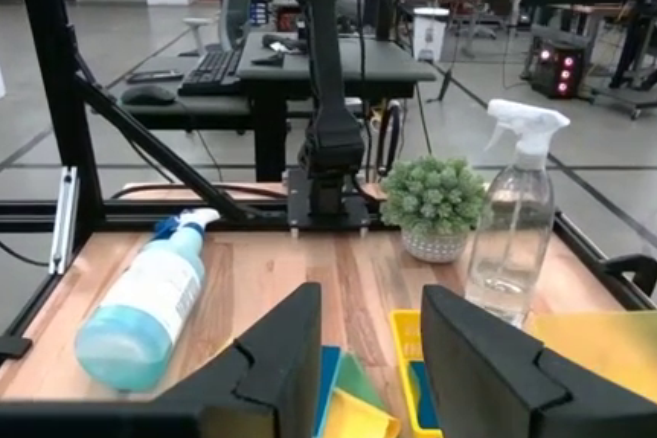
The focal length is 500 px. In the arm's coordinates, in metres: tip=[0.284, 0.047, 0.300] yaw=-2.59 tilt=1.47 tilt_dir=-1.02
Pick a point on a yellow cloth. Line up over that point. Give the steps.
Yellow cloth: at (362, 431)
Going straight down, the gripper lands: below the picture
Error right in the picture ~ 0.025 m
Error up in the picture ~ 0.222 m
Picture right, in the arm's axes = (cos(yaw), sin(yaw)) = (cos(-2.59), sin(-2.59)) = (-0.852, -0.524)
Picture up, in the arm's axes = (-sin(yaw), cos(yaw)) = (0.524, -0.852)
Move = error right * picture right + error up * picture up = 0.025 * (-0.852, -0.524) + 0.222 * (0.524, -0.852) = (0.095, -0.202) m
Goal = tip + move = (0.284, 0.047) + (0.095, -0.202) = (0.379, -0.155) m
Length of the move = sqrt(0.095**2 + (-0.202)**2) = 0.223 m
Lined up already (within 0.02 m)? 0.223 >= 0.02, so no
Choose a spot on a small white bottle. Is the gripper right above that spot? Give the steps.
Small white bottle: at (128, 336)
Going straight down, the gripper lands: below the picture
Error right in the picture ~ -0.190 m
Error up in the picture ~ 0.273 m
Picture right, in the arm's axes = (cos(yaw), sin(yaw)) = (cos(-2.59), sin(-2.59)) = (-0.852, -0.524)
Picture up, in the arm's axes = (-sin(yaw), cos(yaw)) = (0.524, -0.852)
Move = error right * picture right + error up * picture up = -0.190 * (-0.852, -0.524) + 0.273 * (0.524, -0.852) = (0.305, -0.133) m
Goal = tip + move = (0.284, 0.047) + (0.305, -0.133) = (0.589, -0.086) m
Length of the move = sqrt(0.305**2 + (-0.133)**2) = 0.333 m
Lined up (within 0.02 m)? 0.333 >= 0.02, so no
